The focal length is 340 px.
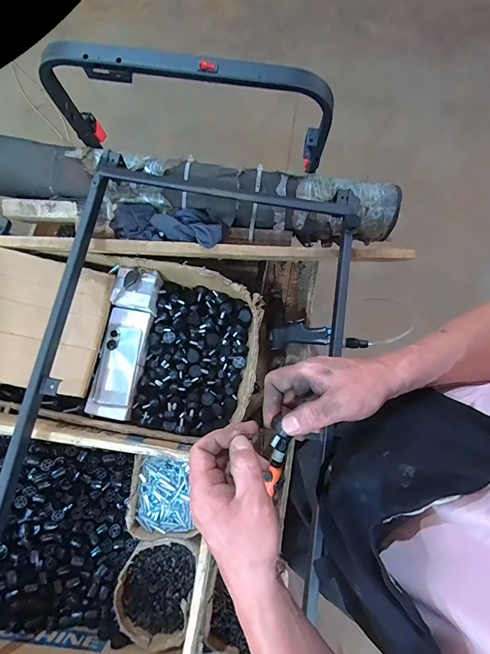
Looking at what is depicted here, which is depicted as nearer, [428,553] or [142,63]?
[428,553]

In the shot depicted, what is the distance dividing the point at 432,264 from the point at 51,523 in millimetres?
1650

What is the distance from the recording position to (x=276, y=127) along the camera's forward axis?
5.947ft

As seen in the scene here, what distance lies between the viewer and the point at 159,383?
72.6 cm

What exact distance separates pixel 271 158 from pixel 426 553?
2038 millimetres

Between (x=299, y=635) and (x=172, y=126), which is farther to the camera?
(x=172, y=126)

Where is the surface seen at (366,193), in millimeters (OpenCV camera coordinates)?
(248, -272, 699)

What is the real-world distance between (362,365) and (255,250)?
382 millimetres

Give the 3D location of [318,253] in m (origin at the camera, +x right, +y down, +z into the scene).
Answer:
(0.147, -0.146, 0.682)

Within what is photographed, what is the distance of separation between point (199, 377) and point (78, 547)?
15.20 inches

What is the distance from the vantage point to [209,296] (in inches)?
30.17

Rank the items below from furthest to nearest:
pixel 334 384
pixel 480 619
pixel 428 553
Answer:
pixel 334 384 > pixel 428 553 > pixel 480 619

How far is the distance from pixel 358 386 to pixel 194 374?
17.96 inches

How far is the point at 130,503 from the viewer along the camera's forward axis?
64.4cm

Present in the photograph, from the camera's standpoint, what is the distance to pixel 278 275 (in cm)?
89.7

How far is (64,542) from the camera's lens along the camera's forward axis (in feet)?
2.113

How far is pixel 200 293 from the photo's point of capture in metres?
0.763

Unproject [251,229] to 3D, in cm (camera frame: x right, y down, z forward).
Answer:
(1.4, -20.3, 71.3)

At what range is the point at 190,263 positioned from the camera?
727mm

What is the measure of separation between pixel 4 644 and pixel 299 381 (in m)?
0.647

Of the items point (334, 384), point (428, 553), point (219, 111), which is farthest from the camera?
point (219, 111)

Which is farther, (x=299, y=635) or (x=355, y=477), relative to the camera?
(x=355, y=477)

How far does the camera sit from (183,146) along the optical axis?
190.2 cm
